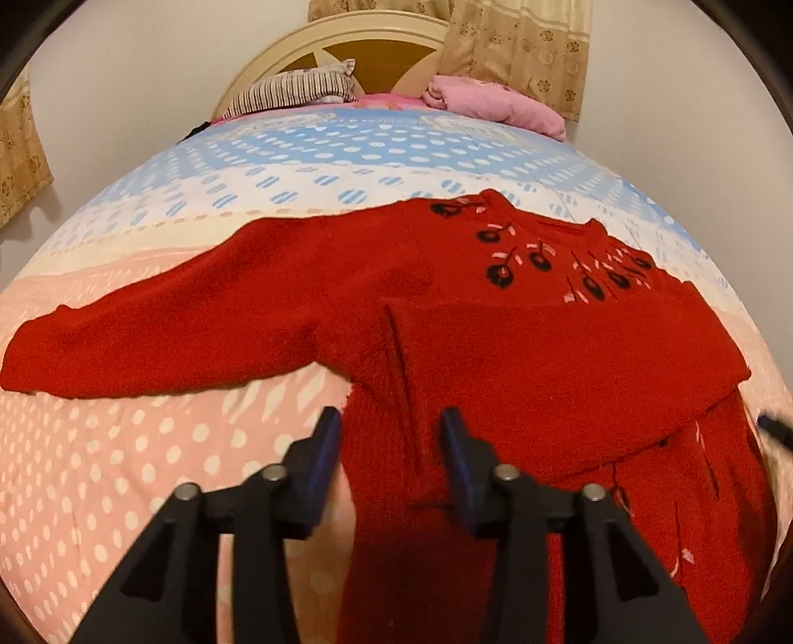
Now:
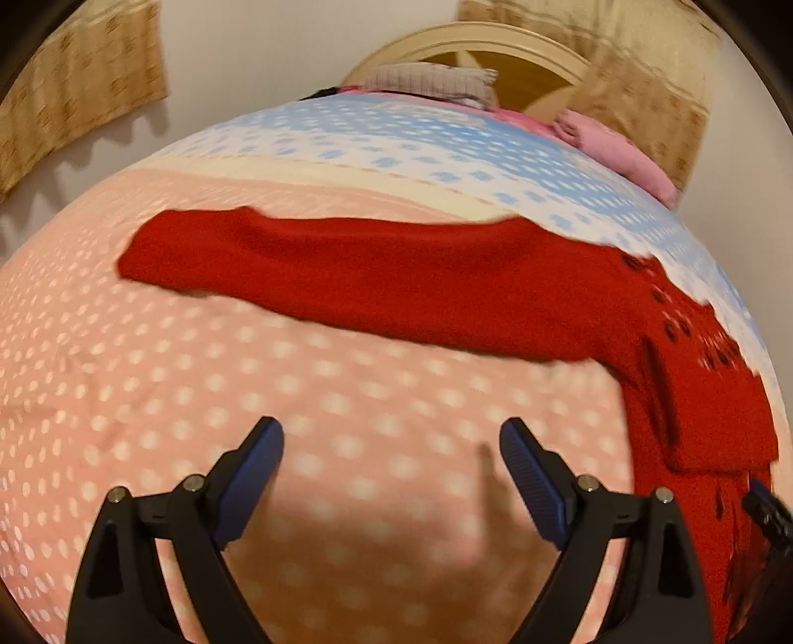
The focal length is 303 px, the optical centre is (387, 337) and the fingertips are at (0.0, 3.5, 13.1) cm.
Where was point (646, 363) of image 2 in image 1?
[390, 342]
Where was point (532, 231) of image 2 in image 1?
[276, 228]
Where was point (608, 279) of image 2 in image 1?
[388, 244]
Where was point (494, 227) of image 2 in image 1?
[224, 244]
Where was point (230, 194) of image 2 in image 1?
[63, 291]
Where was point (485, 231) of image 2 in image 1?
[215, 253]
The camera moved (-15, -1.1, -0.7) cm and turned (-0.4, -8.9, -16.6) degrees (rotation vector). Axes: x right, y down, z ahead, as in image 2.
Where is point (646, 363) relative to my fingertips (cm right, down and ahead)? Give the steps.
Match in image 1: (390, 342)
Lens distortion: too large to triangulate
Depth by eye ≈ 15.0 cm
Right of the camera ≈ 17.7 cm
Down from the camera ≈ 1.7 cm
From the fingertips = (right, down, depth) - fingertips = (17.7, 1.7, 15.0) - (0.0, 3.5, 13.1) = (17.7, -1.8, 1.9) cm
If I closed now, would that point be between the fingertips? no
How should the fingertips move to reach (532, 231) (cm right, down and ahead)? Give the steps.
Match in image 1: (276, 228)
Lens distortion: too large to triangulate
Depth by eye ≈ 22.7 cm
Right of the camera ≈ 12.4 cm
Down from the camera ≈ -9.2 cm
From the fingertips = (right, down, depth) - fingertips = (12.4, -9.2, 22.7) - (0.0, 3.5, 13.1) = (12.4, -12.7, 9.6) cm
If I closed now, would that point be between the fingertips? no
